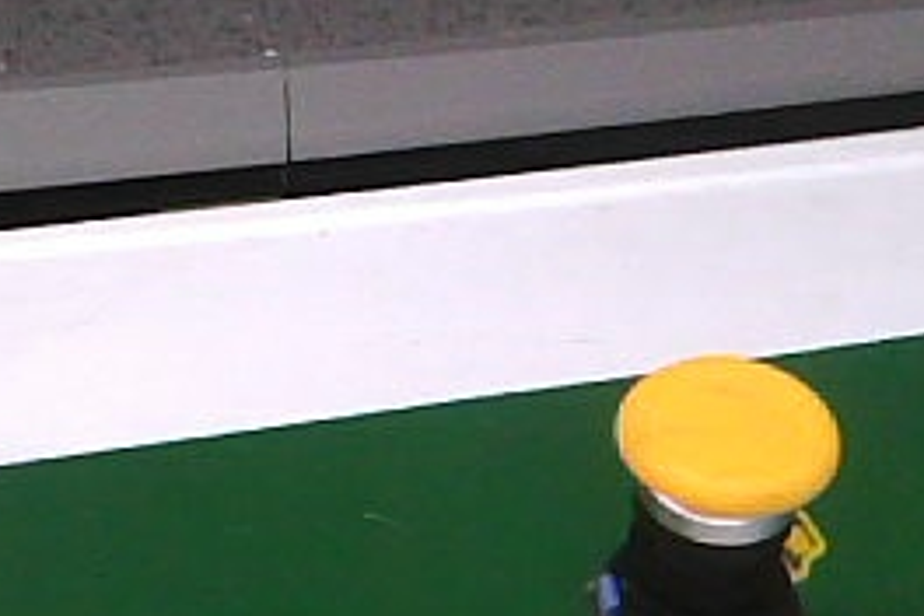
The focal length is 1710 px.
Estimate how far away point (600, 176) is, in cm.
59.5
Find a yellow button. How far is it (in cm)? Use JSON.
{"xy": [722, 435], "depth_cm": 29.8}
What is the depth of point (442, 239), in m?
0.57
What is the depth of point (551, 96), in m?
0.59
